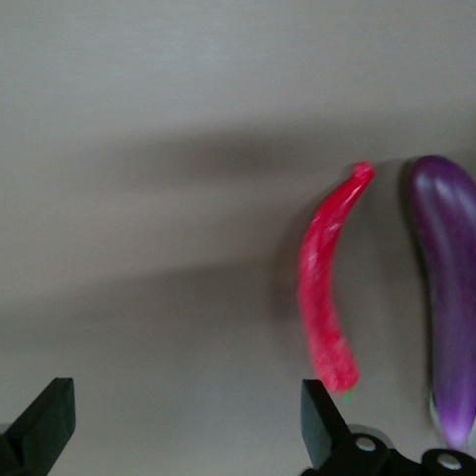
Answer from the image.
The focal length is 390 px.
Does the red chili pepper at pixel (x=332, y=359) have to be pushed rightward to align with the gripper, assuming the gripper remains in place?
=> No
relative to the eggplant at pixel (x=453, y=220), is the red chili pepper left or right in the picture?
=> Left
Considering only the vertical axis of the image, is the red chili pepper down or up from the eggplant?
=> Down
